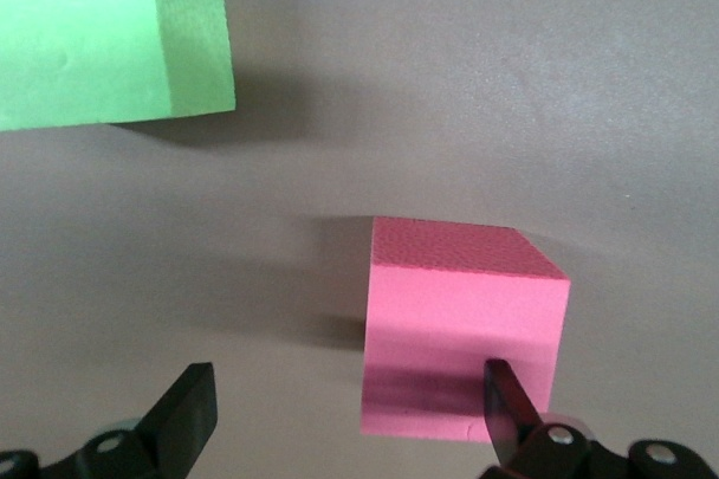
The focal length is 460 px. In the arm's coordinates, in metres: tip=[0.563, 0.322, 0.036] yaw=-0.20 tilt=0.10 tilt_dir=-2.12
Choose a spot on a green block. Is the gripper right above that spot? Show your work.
Green block: at (114, 32)
Spot straight below the gripper: (359, 316)
Gap right in the picture ≈ -0.054 m
Gap up in the picture ≈ 0.111 m
Picture right, in the arm's axes = (cos(yaw), sin(yaw)) = (cos(-0.20), sin(-0.20)) = (0.980, -0.199)
Picture up, in the arm's axes = (-sin(yaw), cos(yaw)) = (0.199, 0.980)
Move = gap right × picture right + gap up × picture up = -0.054 × (0.980, -0.199) + 0.111 × (0.199, 0.980) = (-0.031, 0.120) m
Goal = tip + move = (0.563, 0.322) + (-0.031, 0.120) = (0.532, 0.442) m
Distance to move = √((-0.031)² + 0.120²) = 0.124 m
Lined up (within 0.02 m)? 0.124 ≥ 0.02, so no
